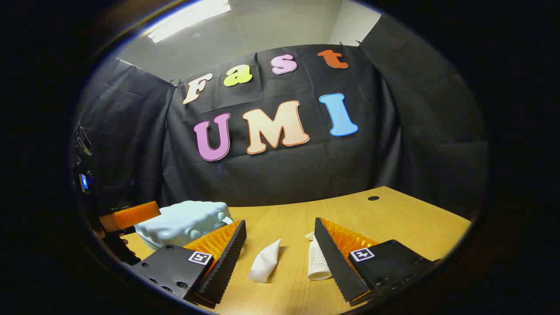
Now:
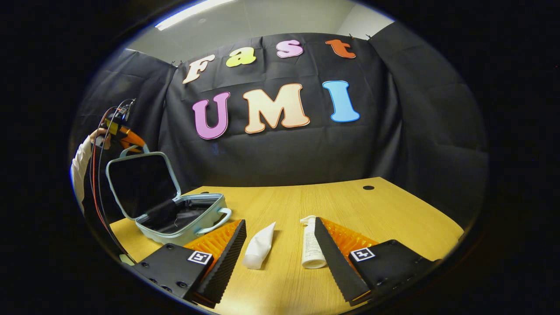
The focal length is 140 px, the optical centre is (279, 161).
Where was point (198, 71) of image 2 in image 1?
[197, 90]
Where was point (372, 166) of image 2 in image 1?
[375, 178]
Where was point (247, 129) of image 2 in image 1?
[249, 150]
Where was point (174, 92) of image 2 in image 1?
[175, 113]
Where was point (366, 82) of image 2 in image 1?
[362, 92]
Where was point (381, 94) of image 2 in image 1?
[377, 102]
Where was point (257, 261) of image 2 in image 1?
[263, 275]
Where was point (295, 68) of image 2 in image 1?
[291, 84]
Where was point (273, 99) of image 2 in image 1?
[272, 119]
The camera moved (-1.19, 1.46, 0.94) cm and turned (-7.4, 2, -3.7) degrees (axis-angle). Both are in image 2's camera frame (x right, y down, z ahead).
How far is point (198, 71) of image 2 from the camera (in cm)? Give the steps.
Match in image 1: (197, 90)
Lens distortion: too large to triangulate
Depth by eye ≈ 81.0 cm
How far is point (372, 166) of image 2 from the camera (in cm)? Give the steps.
Match in image 1: (375, 178)
Lens distortion: too large to triangulate
Depth by eye ≈ 71.1 cm
